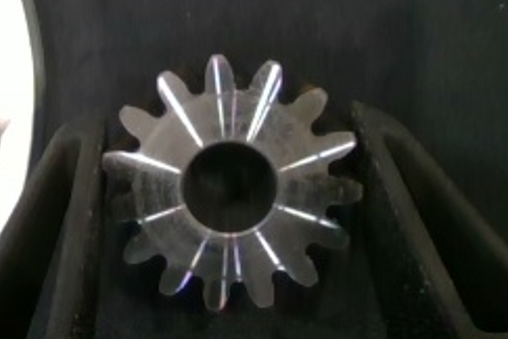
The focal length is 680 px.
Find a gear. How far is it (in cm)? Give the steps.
Pixel: (235, 189)
Opposite edges: (217, 55), (247, 289)
Span in the image = sqrt((247 - 217)^2 + (289 - 55)^2) = 236 px
True span ≈ 4.1 cm
Distance = focal length * true span / span in the image = 680 * 4.1 / 236 = 11.8 cm
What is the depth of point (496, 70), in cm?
12.2
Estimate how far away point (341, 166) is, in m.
0.12
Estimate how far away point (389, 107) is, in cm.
12.6
